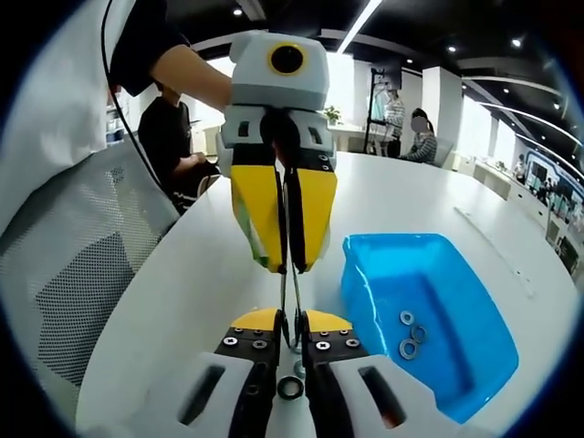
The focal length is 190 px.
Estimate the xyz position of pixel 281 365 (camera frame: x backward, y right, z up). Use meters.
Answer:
(-0.110, -0.009, -0.102)

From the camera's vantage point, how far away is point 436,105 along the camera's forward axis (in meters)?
2.507

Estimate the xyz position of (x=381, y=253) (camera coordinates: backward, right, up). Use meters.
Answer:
(-0.163, 0.081, -0.028)

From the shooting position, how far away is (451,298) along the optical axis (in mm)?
130

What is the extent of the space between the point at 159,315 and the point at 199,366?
0.129m

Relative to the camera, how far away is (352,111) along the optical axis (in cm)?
352.5

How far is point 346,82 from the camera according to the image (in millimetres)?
3230

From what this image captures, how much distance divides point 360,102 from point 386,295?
439.7 cm

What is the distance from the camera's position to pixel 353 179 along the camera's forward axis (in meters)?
0.439

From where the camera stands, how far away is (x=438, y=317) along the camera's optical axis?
12.9cm

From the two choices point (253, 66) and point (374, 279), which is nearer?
point (253, 66)

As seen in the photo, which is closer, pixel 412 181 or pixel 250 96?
pixel 250 96

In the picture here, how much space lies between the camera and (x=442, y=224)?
274 mm

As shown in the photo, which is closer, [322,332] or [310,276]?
[322,332]

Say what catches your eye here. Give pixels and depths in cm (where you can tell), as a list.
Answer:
- tweezers (297, 323)
- table (203, 265): 19.4 cm

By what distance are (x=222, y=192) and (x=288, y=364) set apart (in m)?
0.331

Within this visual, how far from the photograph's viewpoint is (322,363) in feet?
0.192

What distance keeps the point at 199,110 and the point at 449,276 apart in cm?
452.8
